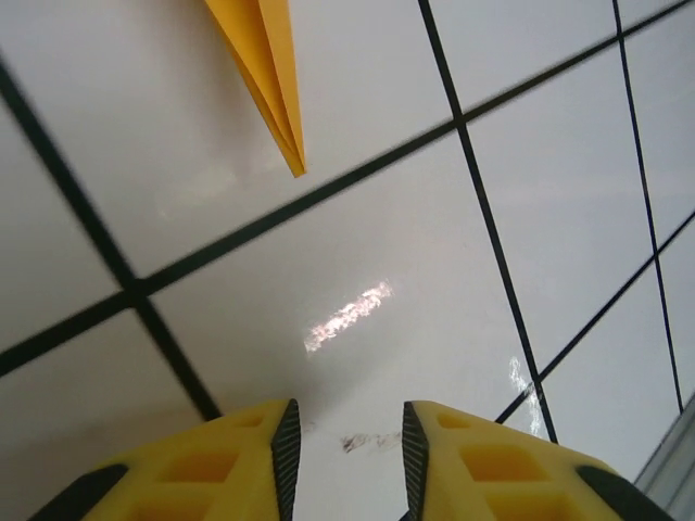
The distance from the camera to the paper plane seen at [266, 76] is 76 millimeters.
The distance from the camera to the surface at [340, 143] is 107 millimeters.
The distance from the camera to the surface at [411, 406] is 86 millimeters.
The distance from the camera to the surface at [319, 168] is 105 millimeters.
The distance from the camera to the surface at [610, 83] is 170 millimeters.
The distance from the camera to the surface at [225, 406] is 97 millimeters.
